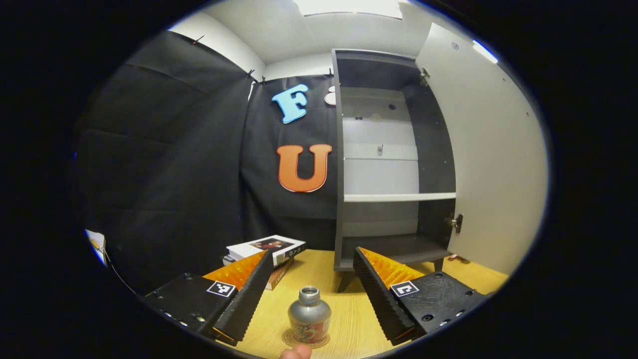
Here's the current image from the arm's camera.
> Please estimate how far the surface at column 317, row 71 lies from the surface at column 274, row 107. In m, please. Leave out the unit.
0.637
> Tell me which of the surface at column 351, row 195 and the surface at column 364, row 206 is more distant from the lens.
surface at column 364, row 206
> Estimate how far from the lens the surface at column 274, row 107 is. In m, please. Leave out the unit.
0.953
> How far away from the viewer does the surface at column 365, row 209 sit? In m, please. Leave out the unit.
0.578
